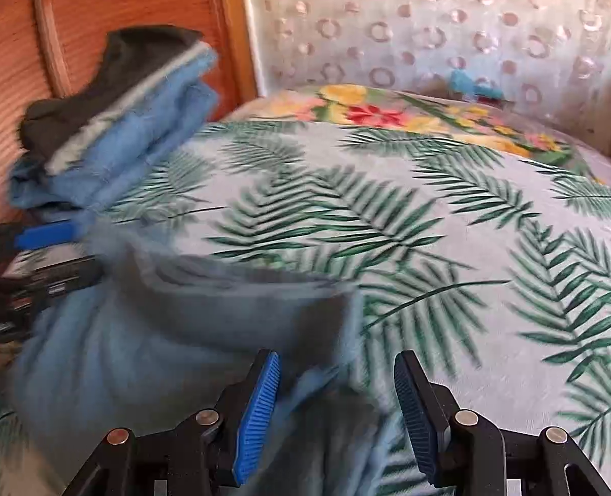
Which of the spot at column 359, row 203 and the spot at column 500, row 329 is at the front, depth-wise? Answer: The spot at column 500, row 329
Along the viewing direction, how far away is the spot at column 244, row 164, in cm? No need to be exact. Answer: 27 centimeters
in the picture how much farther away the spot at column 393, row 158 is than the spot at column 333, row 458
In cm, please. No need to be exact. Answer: 15 centimeters
